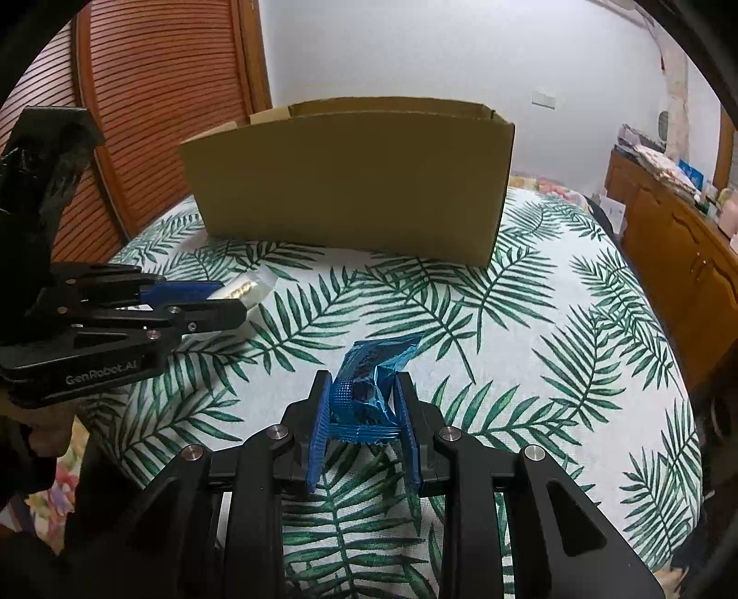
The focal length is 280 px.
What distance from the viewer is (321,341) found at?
183mm

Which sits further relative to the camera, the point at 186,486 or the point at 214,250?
the point at 214,250

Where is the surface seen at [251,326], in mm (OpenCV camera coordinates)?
(-80, 15, 195)

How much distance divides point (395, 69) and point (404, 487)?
2094 mm

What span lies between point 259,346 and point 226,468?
12.2cm

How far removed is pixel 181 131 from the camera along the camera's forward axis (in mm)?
678

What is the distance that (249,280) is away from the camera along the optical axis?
170 mm

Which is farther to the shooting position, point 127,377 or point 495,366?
point 495,366

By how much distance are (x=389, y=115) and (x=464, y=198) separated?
0.259 feet

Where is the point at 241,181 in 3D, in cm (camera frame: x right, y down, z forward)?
(-11.1, -11.5, 22.9)

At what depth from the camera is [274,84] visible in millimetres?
1624

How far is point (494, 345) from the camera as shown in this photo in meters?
0.170

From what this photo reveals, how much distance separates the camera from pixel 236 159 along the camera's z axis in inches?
8.33

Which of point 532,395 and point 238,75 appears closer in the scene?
point 532,395

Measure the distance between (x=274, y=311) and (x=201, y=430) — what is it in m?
0.101

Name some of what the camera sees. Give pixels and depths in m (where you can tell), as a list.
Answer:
- table (577,323): 0.174 m
- slatted wooden door (152,102)
- blue foil snack (369,369): 0.114 m

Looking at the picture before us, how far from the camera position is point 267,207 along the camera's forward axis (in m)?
0.245

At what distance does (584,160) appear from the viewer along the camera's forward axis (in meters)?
1.355
